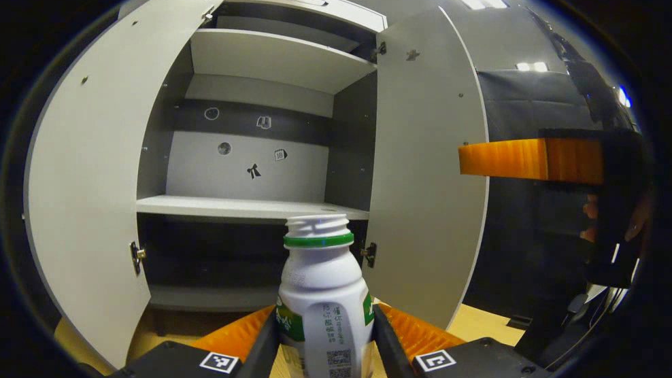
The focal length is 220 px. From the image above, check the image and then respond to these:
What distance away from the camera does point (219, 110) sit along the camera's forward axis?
55.2cm

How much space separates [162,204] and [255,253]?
0.384 meters

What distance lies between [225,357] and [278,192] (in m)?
0.619

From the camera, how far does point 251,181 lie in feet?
2.014

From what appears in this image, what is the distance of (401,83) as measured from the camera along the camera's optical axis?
413 mm

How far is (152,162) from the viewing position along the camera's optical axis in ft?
1.152

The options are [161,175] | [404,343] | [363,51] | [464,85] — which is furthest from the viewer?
[363,51]

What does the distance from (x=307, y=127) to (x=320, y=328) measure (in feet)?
2.238

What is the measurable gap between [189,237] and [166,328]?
0.309 meters

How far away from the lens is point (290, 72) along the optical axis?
572 millimetres

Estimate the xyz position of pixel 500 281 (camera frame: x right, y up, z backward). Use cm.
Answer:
(86.9, -51.4, -79.3)

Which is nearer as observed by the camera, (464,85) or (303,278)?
(303,278)

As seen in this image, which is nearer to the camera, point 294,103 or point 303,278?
point 303,278

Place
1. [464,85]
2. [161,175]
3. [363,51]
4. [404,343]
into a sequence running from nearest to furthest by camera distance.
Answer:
[404,343] → [464,85] → [161,175] → [363,51]

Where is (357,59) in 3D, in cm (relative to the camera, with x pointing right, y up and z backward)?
(6.2, 39.8, -48.8)

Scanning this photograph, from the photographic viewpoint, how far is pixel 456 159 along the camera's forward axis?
0.299 meters

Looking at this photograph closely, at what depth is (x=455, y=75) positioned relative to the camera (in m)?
0.290

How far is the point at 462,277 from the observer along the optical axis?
0.255 m

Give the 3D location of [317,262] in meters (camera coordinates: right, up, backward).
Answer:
(-0.009, -0.041, -0.101)

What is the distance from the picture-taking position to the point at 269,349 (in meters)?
0.083

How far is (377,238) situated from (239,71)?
675 millimetres

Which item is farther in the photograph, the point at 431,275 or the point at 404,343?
the point at 431,275

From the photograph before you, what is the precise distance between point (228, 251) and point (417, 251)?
0.520 metres
